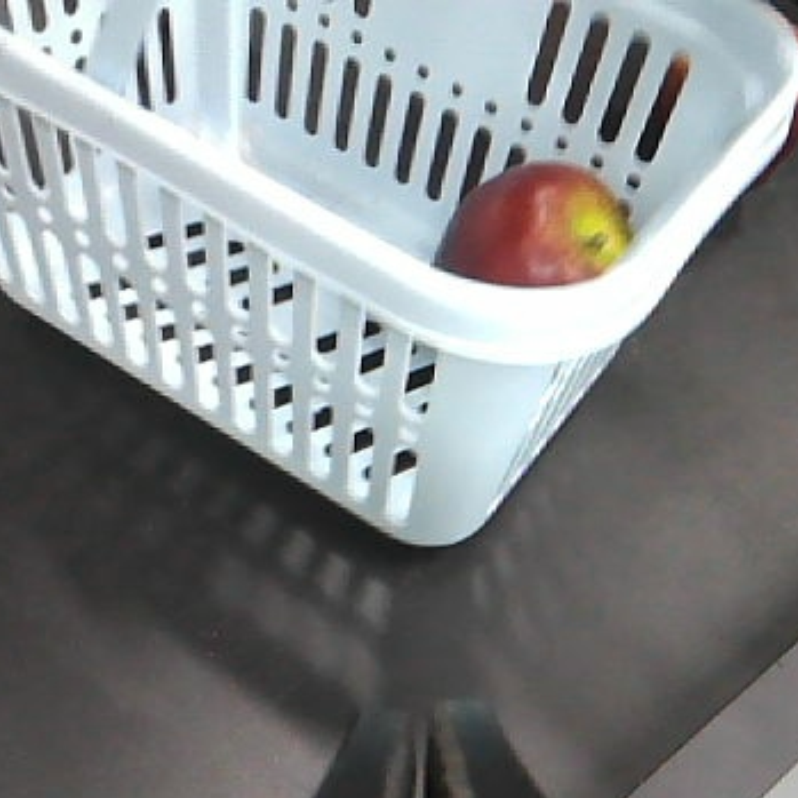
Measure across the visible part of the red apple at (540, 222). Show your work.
Real span ≈ 6.6 cm
Endpoints: (451, 222), (627, 222)
Span in pixels = 627 − 451 = 176 px
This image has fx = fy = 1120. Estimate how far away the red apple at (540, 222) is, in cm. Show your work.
Distance = focal length × real span / span in pixels = 1120 × 6.6 / 176 = 42.0 cm
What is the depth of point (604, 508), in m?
0.444
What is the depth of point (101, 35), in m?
0.441
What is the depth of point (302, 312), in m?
0.327
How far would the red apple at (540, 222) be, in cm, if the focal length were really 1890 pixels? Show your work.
Distance = focal length × real span / span in pixels = 1890 × 6.6 / 176 = 70.9 cm
